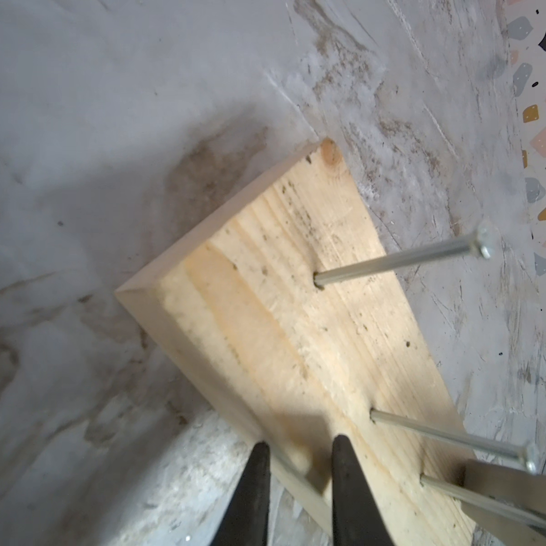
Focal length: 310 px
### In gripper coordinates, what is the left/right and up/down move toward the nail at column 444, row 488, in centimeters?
right 6.7 centimeters, then down 4.5 centimeters

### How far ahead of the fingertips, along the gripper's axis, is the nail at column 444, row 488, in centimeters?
approx. 1.9 centimeters

